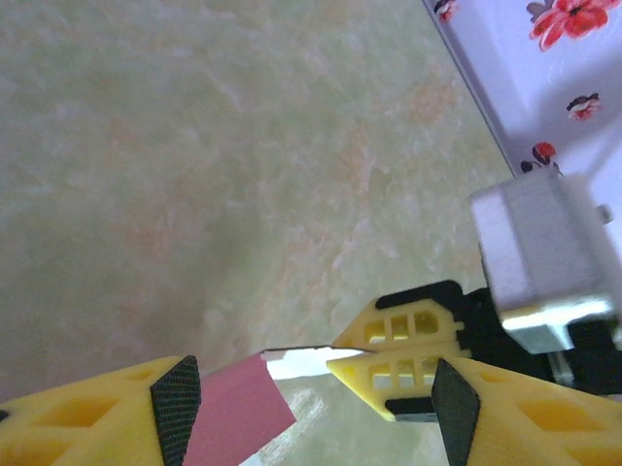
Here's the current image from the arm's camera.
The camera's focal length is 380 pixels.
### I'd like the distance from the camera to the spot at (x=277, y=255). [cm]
By my estimate, the spot at (x=277, y=255) is 31.3 cm from the camera.

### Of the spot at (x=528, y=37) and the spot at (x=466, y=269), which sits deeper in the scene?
Comparing the spot at (x=466, y=269) and the spot at (x=528, y=37), the more distant object is the spot at (x=528, y=37).

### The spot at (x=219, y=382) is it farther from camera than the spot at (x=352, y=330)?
no

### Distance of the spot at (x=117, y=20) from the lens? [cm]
The spot at (x=117, y=20) has a depth from the camera of 28.0 cm.

